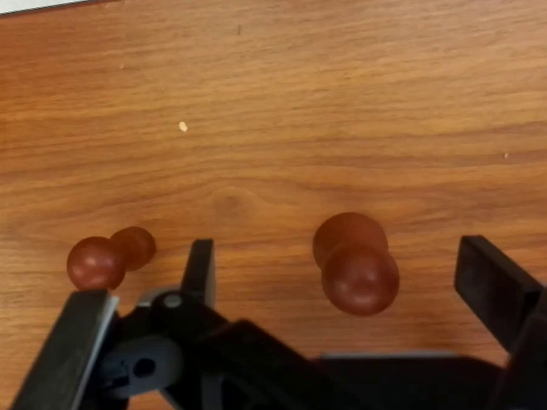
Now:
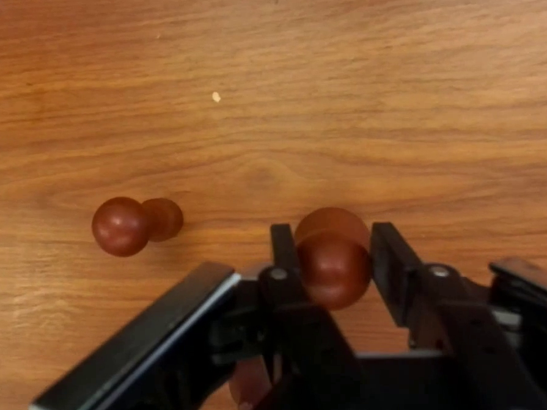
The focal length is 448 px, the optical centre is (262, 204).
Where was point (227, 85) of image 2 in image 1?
[193, 115]
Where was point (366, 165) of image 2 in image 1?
[330, 191]
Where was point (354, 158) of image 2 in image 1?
[319, 184]
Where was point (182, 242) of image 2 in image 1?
[157, 268]
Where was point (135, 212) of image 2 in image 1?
[109, 252]
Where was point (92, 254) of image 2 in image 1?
[67, 284]
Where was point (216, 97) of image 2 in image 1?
[182, 127]
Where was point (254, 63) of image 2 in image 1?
[219, 93]
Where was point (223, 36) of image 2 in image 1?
[187, 67]
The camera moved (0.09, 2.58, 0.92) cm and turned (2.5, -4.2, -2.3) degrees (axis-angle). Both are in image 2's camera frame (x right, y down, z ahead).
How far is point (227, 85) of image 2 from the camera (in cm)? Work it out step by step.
Same point in image 1: (193, 115)
Lens distortion: small
Without the rotation = (193, 115) rotated by (-2.5, 4.2, 2.3) degrees = (230, 134)
Disparity in y = 134 - 85 = 49 px
Pixels from centre = 134 - 204 = -70 px
Depth = (focal length * move down - pixels from centre * move ahead) / disparity = (448 * 2.58 - (-70) * 0.92) / 49 = (1155.84 - (-64.4)) / 49 = 1220.24 / 49 = 24.9 cm
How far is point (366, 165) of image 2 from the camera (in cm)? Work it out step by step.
Same point in image 1: (330, 191)
Lens distortion: small
Without the rotation = (330, 191) rotated by (-2.5, 4.2, 2.3) degrees = (364, 214)
Disparity in y = 214 - 165 = 49 px
Pixels from centre = 214 - 204 = 10 px
Depth = (focal length * move down - pixels from centre * move ahead) / disparity = (448 * 2.58 - 10 * 0.92) / 49 = (1155.84 - 9.2) / 49 = 1146.64 / 49 = 23.4 cm
